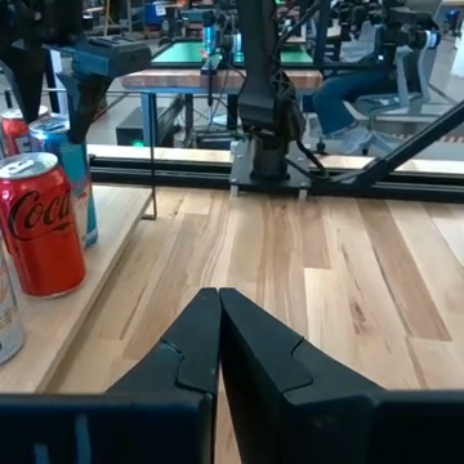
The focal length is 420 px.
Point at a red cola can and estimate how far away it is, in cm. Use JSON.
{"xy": [29, 182], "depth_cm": 32.9}
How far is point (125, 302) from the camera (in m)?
0.45
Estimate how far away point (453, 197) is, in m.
0.63
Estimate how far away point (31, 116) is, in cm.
40.7
